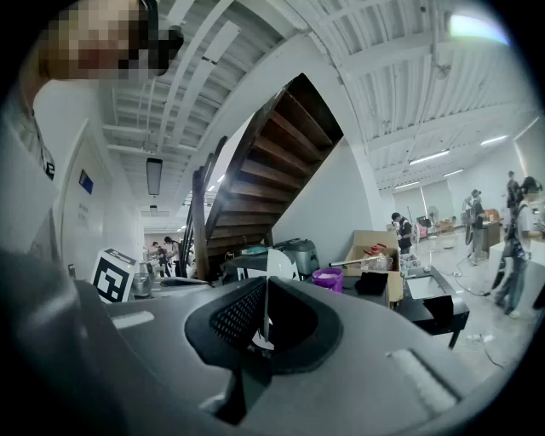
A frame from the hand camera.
**Question:** Estimate how far from the lens point (308, 226) is.
**Answer:** about 2.01 m

**Question:** I need the depth offset of point (203, 131) relative to point (245, 284), please.
**Answer:** about 1.24 m

**Question:** I wonder if point (318, 191) is further away from the camera than point (283, 220).
**Answer:** no

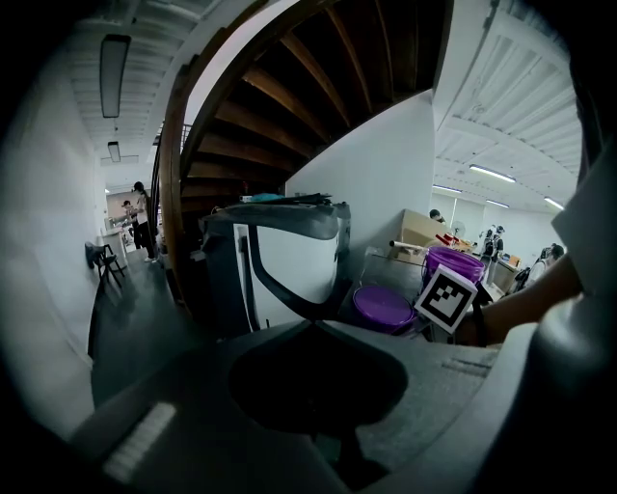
**Question:** Estimate how far from the lens point (379, 180) is.
**Answer:** about 1.35 m

**Question:** I need the depth offset of point (419, 260) relative to point (292, 318), please.
**Answer:** about 0.20 m

**Question:** I wonder if point (314, 206) is further away from the camera than point (405, 163).
**Answer:** no

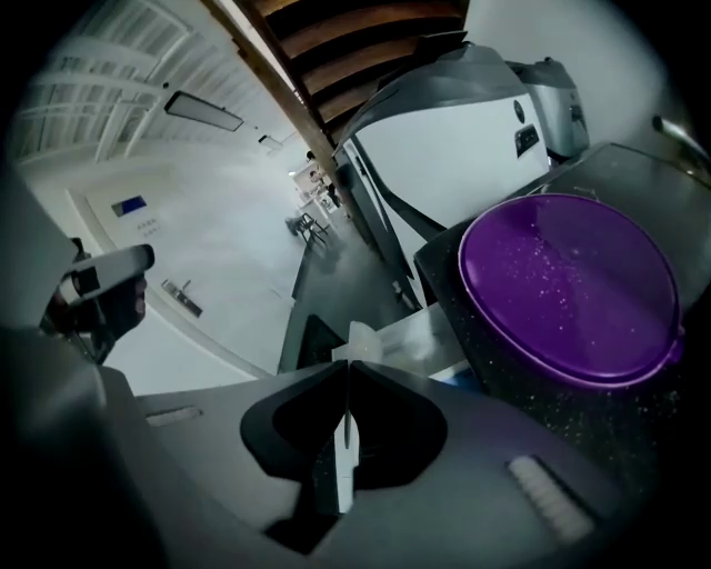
**Question:** Estimate how far from the lens point (370, 371) is.
**Answer:** about 0.09 m

**Question:** I wonder if point (413, 187) is further away from the camera than point (322, 311).
**Answer:** no

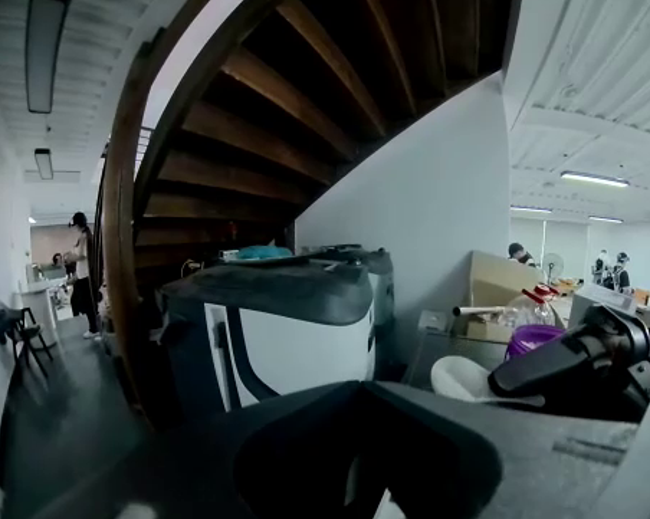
**Question:** Estimate how far from the lens point (442, 328) is.
**Answer:** about 1.06 m

**Question:** I wonder if point (544, 352) is further away from the camera than point (281, 140).
**Answer:** no

